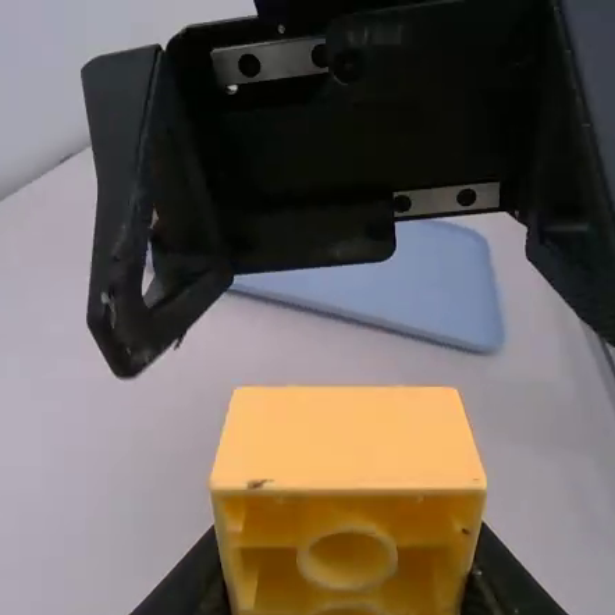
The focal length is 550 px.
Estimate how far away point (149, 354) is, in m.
0.106
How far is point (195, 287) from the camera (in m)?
0.135
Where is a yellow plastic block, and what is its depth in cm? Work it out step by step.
Position in the image: (348, 490)
Edges: (216, 527), (479, 527)
Span in the image = 479 - 216 = 263 px
Real span ≈ 3.3 cm
Depth = focal length * real span / span in the image = 550 * 3.3 / 263 = 6.9 cm
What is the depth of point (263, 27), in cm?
13.7
